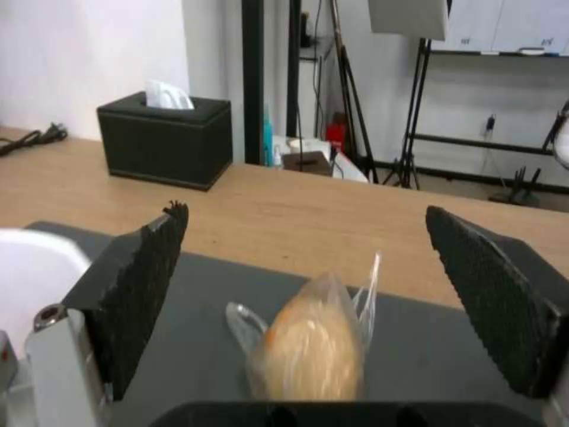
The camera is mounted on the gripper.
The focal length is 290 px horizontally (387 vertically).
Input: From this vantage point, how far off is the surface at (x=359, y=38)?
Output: Maybe 99.5in.
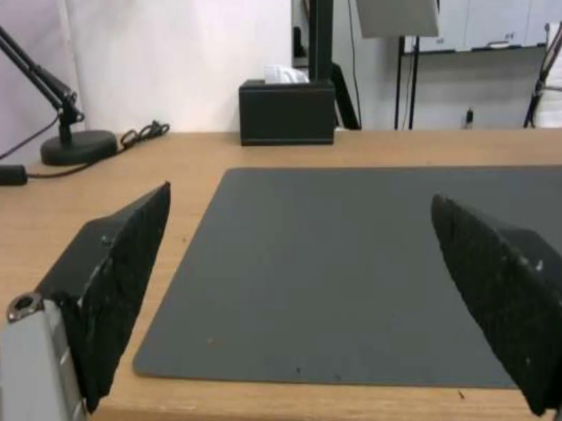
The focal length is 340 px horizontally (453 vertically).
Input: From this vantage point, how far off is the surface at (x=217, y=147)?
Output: Maybe 28.8in.
